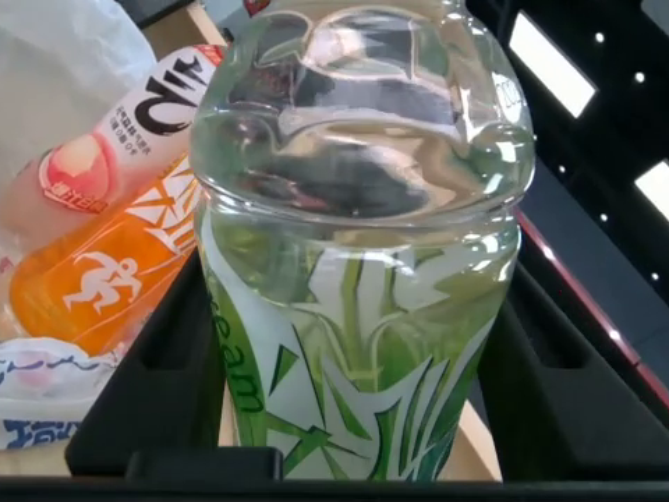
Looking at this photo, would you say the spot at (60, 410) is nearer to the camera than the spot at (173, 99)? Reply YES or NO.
YES

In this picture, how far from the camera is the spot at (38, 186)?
It's roughly 10.7 inches from the lens.

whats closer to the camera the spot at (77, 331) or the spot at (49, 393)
The spot at (49, 393) is closest.

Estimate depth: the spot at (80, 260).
8.6 inches, roughly.

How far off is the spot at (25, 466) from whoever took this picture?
About 7.9 inches from the camera.

